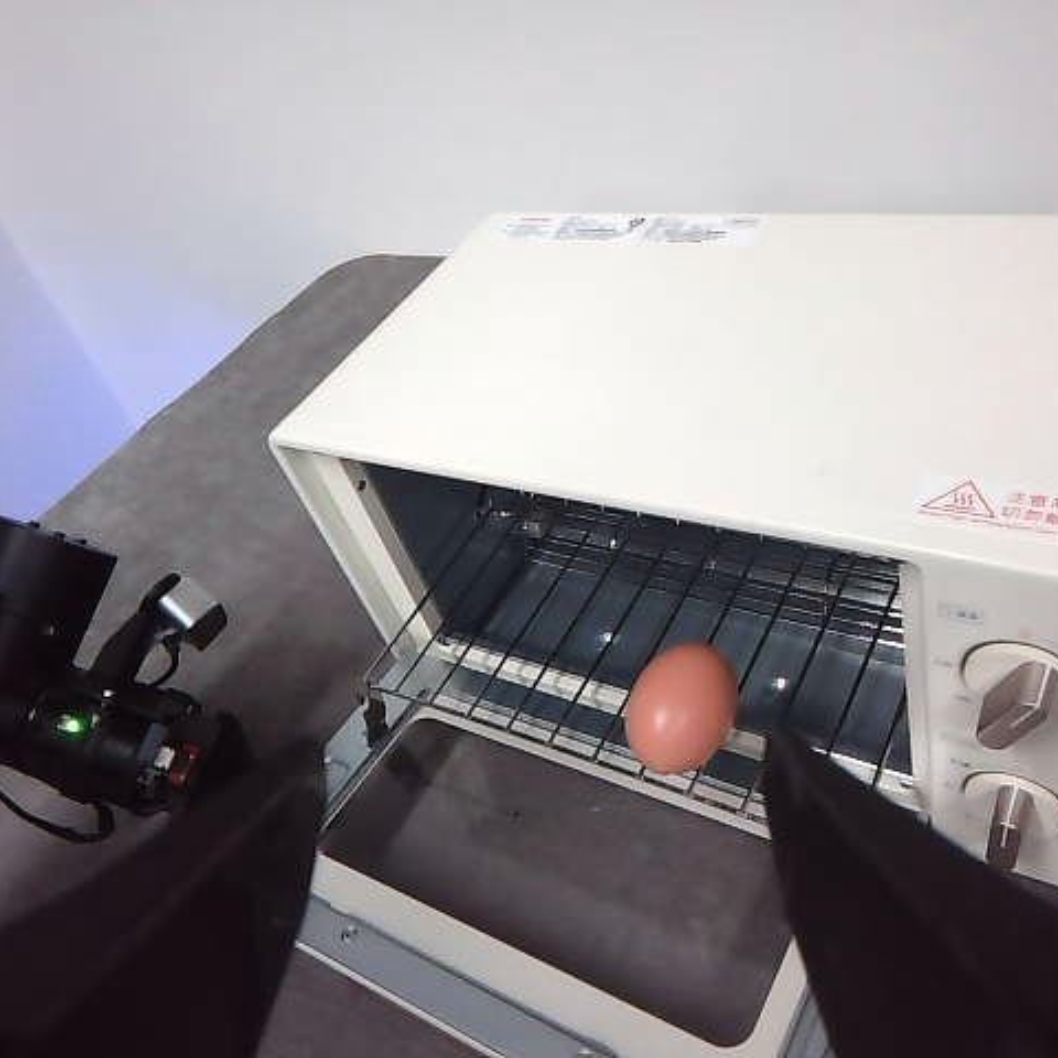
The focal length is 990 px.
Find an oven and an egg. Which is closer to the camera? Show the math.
Oven: pixel (873, 457), depth ≈ 34.0 cm
Egg: pixel (684, 699), depth ≈ 42.0 cm
Depths: 34.0 < 42.0
Closer to the camera: oven
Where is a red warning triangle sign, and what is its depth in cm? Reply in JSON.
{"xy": [968, 501], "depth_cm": 31.4}
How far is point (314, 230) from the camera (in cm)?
106.5
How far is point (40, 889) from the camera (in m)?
0.57
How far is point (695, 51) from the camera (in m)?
0.71
